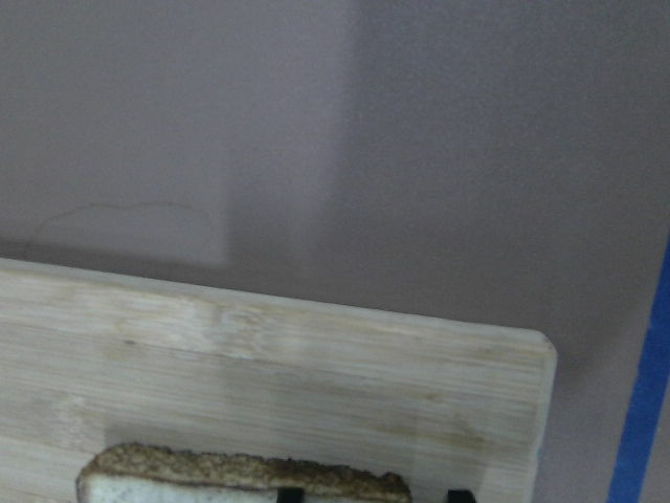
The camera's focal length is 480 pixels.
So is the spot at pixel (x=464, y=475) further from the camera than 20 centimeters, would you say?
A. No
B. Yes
A. No
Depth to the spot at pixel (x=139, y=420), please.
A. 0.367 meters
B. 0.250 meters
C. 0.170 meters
C. 0.170 meters
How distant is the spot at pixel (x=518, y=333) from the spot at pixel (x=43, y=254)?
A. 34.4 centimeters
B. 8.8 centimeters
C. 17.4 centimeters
C. 17.4 centimeters
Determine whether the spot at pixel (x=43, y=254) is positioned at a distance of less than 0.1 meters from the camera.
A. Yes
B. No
B. No
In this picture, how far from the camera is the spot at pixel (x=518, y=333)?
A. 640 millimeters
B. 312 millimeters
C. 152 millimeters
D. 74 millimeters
C. 152 millimeters
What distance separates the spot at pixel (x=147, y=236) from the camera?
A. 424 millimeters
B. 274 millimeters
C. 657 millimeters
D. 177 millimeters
D. 177 millimeters
